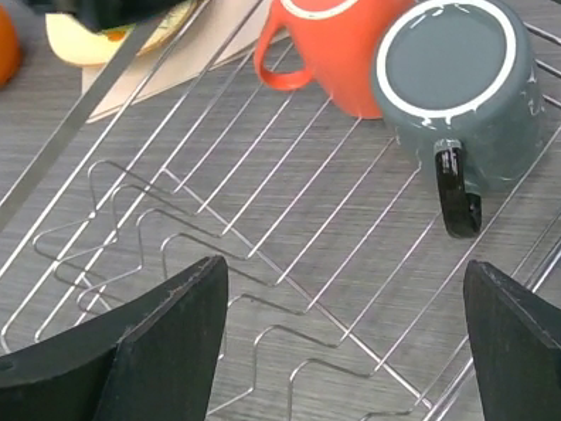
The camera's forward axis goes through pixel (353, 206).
Query: Write the position of the dark grey mug relative to the camera as x, y, z, in cm, using the axes x right, y down, z forward.
Result: (5.0, -5.5, 27.0)
